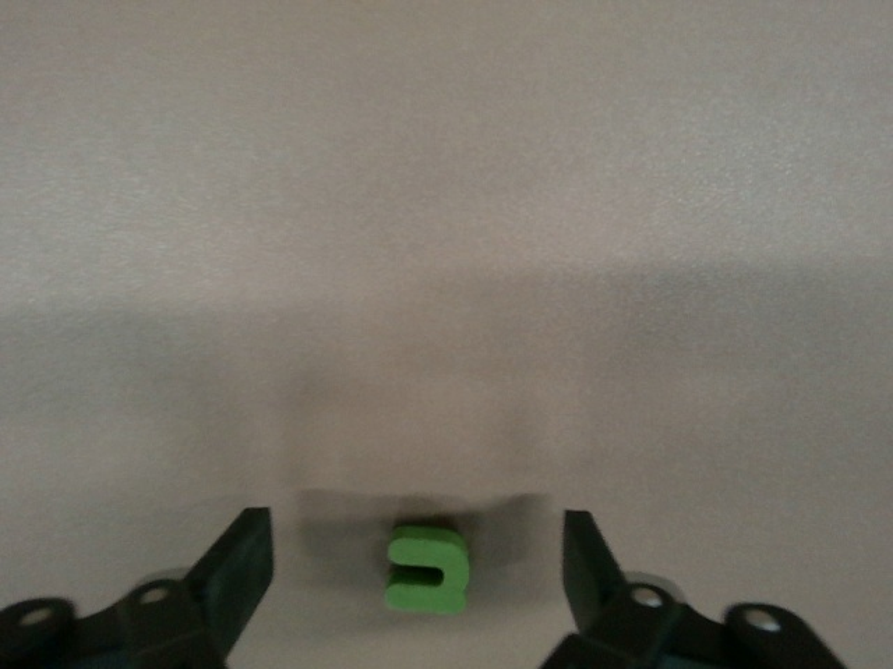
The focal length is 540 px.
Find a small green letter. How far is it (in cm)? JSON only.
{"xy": [429, 556], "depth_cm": 15.6}
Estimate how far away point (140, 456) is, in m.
0.16
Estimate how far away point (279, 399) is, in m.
0.16
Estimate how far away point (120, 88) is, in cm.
14.6
